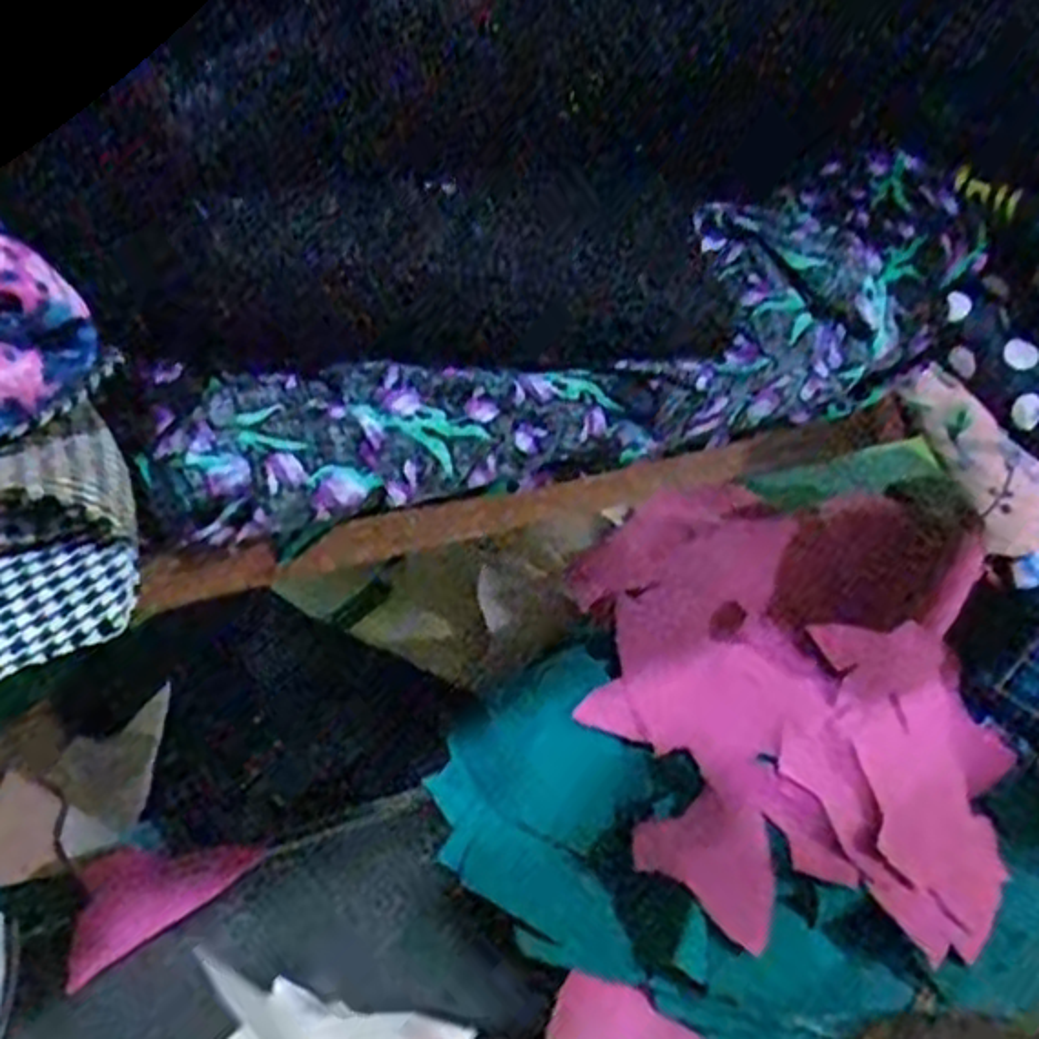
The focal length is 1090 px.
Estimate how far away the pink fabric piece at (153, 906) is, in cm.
43.2
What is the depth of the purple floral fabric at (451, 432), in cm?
23.4
